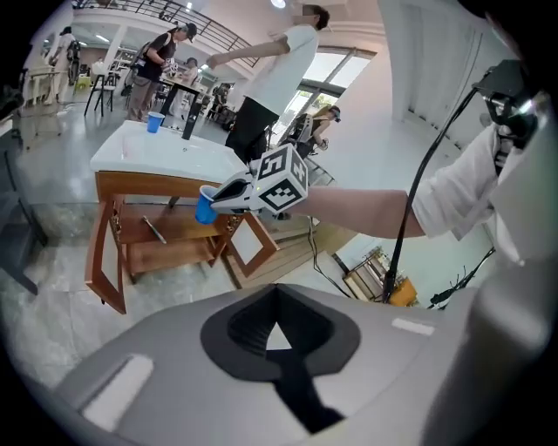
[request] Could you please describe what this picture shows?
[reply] A wide-angle view from a gripper shows another gripper with patterned markers holding a blue cup near an open wooden cabinet with a white top, while several people stand in a bright indoor space.
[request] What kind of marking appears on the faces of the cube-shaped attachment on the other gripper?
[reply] Black-and-white square marker patterns
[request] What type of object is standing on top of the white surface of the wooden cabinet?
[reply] Cup
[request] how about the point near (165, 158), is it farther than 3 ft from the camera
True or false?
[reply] False.
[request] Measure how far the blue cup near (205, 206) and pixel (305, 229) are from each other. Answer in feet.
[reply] 5.9 ft.
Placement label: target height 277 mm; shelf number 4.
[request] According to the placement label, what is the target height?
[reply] 277 mm
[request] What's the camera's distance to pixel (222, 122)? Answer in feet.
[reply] 12.4 ft.
